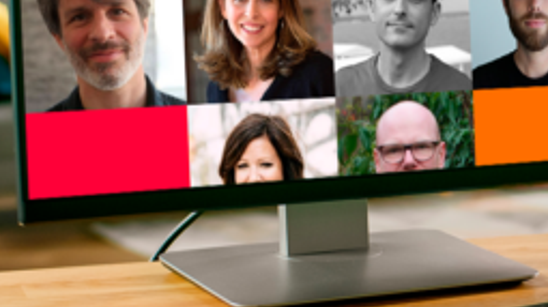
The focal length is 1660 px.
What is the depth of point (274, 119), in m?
1.285
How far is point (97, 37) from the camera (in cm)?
124.6
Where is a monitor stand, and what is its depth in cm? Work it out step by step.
Location: (338, 260)
Endpoints: (166, 265), (531, 269)
Span in the image = √((531 − 166)² + (269 − 265)²) = 365 px
True span ≈ 29.8 cm
Depth = focal length × true span / span in the image = 1660 × 29.8 / 365 = 135.5 cm
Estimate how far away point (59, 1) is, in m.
1.240
